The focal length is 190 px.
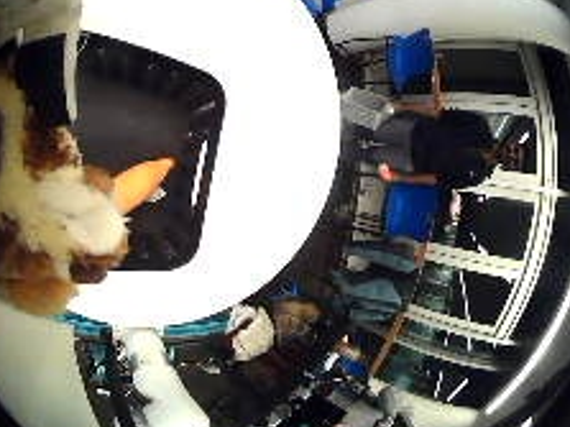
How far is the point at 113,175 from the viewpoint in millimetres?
257

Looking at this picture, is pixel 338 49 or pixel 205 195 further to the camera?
pixel 338 49

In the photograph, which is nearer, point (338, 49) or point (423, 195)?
point (423, 195)

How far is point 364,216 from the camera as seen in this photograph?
257.8 cm

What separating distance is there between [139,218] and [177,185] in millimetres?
100

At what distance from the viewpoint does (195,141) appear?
29.7cm

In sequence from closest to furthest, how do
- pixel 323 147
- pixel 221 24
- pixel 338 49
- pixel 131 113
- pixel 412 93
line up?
pixel 131 113
pixel 221 24
pixel 323 147
pixel 338 49
pixel 412 93

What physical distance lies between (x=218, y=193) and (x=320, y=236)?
72.09 inches

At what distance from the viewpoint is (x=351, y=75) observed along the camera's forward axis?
2.034 metres

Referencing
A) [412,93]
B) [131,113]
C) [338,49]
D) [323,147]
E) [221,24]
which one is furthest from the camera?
[412,93]

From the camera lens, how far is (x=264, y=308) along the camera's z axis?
56.21 inches

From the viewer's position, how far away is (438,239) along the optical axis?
2.129 m

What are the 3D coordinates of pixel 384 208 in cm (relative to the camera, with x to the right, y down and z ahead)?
(138.9, -4.2, 251.2)

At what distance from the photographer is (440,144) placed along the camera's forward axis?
90.3 centimetres

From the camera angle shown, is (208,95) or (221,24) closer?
(208,95)

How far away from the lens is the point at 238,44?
0.350 meters

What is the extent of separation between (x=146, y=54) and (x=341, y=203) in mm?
2367

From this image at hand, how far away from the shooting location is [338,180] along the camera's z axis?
2197mm

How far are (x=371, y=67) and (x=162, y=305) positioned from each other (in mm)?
3345

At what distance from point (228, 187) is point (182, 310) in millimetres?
325

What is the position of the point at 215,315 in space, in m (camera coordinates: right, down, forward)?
(-0.214, 0.332, 0.558)

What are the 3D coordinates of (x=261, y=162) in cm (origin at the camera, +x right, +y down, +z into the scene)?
(-6.0, -13.3, 48.6)

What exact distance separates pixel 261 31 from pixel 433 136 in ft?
3.688
